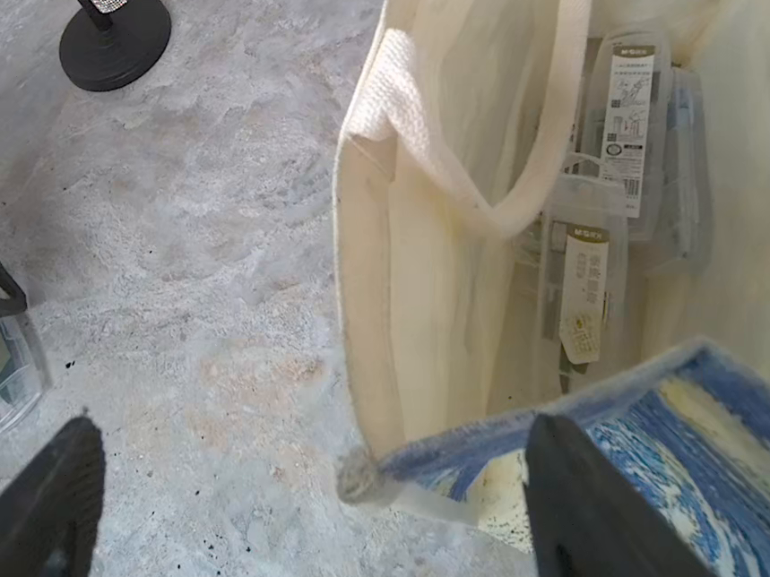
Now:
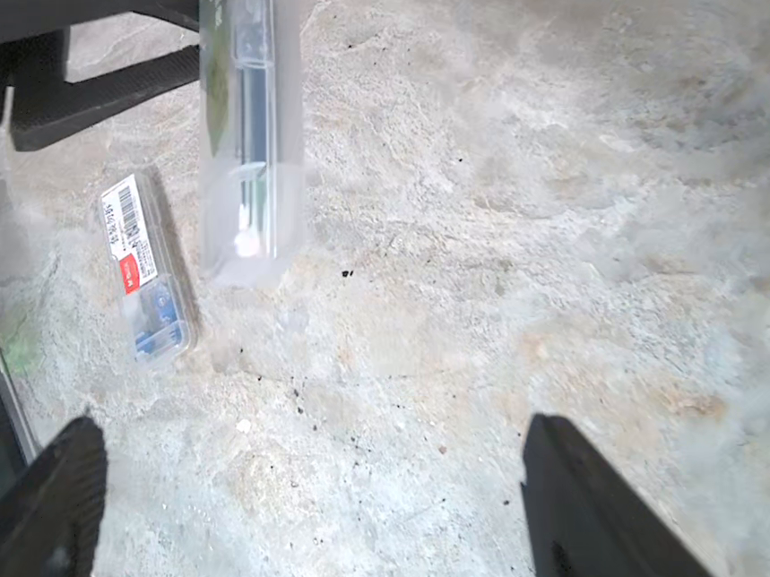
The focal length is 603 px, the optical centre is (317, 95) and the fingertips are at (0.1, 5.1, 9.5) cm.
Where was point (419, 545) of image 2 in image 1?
[137, 558]
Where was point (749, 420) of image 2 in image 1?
[337, 366]
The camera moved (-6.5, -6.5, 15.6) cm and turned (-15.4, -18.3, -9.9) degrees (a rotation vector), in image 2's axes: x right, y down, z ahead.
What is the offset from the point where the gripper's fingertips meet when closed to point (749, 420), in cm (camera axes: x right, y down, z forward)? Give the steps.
In image 1: (337, 366)
Lens distortion: small
Without the rotation = (337, 366) rotated by (15.4, 18.3, 9.9) degrees = (496, 212)
Shift in x = 496 - 749 = -253 px
Pixels from centre = 496 - 317 = 179 px
Depth = (focal length · move right - pixels from centre · move ahead) / shift = (603 · (-6.5) - 179 · 15.6) / (-253) = (-3919.5 - 2792.4) / (-253) = -6711.9 / (-253) = 26.5 cm
Right of the camera ≈ 19.1 cm
Down from the camera ≈ 13.3 cm
From the fingertips = (right, down, depth) - fingertips = (19.1, 13.3, 26.5) - (0.1, 5.1, 9.5) = (19.0, 8.2, 17.0) cm
Is that point where the fingertips would close? no
